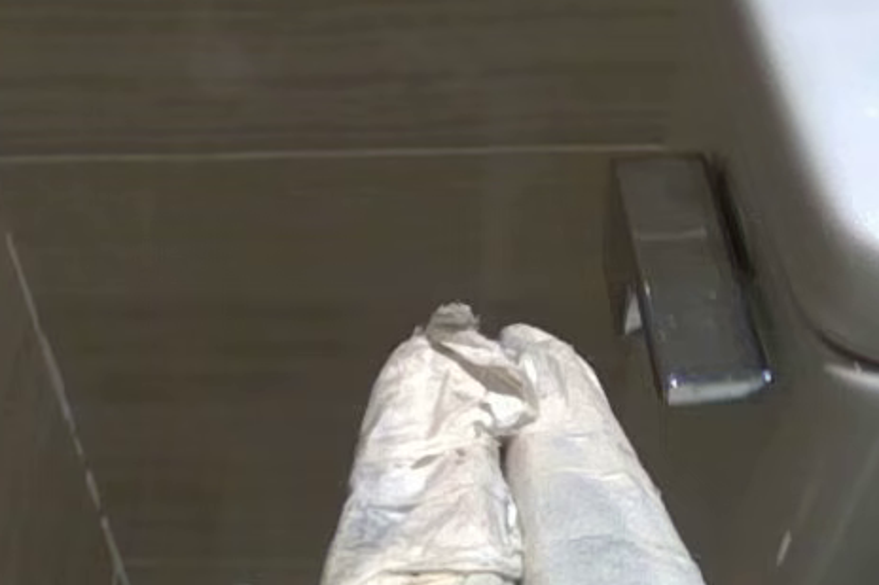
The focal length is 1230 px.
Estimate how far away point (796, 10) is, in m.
0.31
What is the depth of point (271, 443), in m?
0.72
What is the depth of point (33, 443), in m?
0.64
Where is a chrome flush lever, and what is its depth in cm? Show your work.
Location: (688, 281)
Edges: (628, 292), (739, 267)
Size in pixels = √((739 − 628)² + (292 − 267)²) = 114 px
Physical size ≈ 2.9 cm
Depth = focal length × physical size ÷ size in pixels = 1230 × 2.9 ÷ 114 = 31.3 cm
